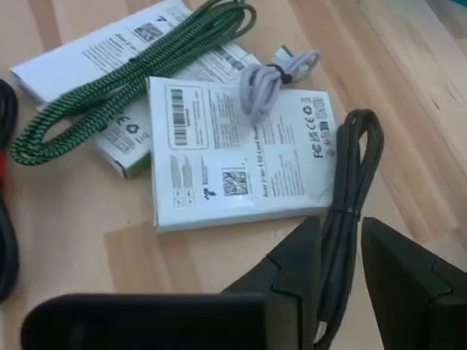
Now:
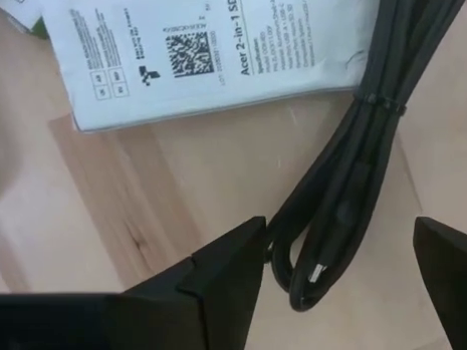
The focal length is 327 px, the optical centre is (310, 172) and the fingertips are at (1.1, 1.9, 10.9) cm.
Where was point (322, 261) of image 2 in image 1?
[324, 318]
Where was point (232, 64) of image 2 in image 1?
[258, 190]
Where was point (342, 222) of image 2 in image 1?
[334, 288]
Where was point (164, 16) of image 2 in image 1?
[222, 162]
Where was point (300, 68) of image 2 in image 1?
[297, 195]
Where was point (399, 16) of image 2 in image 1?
[349, 168]
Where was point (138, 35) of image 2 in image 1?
[206, 171]
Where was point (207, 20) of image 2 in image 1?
[246, 166]
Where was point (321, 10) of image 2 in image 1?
[306, 166]
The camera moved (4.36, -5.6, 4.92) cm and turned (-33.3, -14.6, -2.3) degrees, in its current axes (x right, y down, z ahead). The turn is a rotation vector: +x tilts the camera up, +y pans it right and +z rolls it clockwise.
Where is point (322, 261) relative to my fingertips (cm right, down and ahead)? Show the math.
Match in image 1: (324, 318)
Lens distortion: small
Corrected for the turn = (324, 318) rotated by (33.3, 14.6, 2.3) degrees = (406, 122)
Disparity in y = 122 − 261 = -139 px
Pixels from centre = 122 − 172 = -50 px
Depth = (focal length × move down − pixels from centre × move ahead) / disparity = (327 × (-5.6) − (-50) × 4.92) / (-139) = (-1831.2 − (-246)) / (-139) = -1585.2 / (-139) = 11.4 cm
Right of the camera = (x − centre x) × depth / focal length = (322 − 310) × 11.4 / 327 = 0.4 cm
Down from the camera = (y − centre y) × depth / focal length = (261 − 172) × 11.4 / 327 = 3.1 cm
From the fingertips = (right, down, depth) − fingertips = (0.4, 3.1, 11.4) − (1.1, 1.9, 10.9) = (-0.7, 1.2, 0.5) cm
If I closed now, would that point be between the fingertips? maybe
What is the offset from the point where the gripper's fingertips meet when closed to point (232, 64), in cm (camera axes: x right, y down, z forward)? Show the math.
Match in image 1: (258, 190)
Lens distortion: small
Corrected for the turn = (258, 190) rotated by (33.3, 14.6, 2.3) degrees = (346, -19)
Disparity in x = 346 − 232 = 114 px
Pixels from centre = 346 − 310 = 36 px
Depth = (focal length × move right − pixels from centre × move ahead) / disparity = (327 × 4.36 − 36 × 4.92) / 114 = (1425.72 − 177.12) / 114 = 1248.6 / 114 = 11.0 cm
Right of the camera = (x − centre x) × depth / focal length = (232 − 310) × 11.0 / 327 = -2.6 cm
Down from the camera = (y − centre y) × depth / focal length = (64 − 172) × 11.0 / 327 = -3.6 cm
From the fingertips = (right, down, depth) − fingertips = (-2.6, -3.6, 11.0) − (1.1, 1.9, 10.9) = (-3.7, -5.5, 0.1) cm
If I closed now, would that point be between the fingertips? no
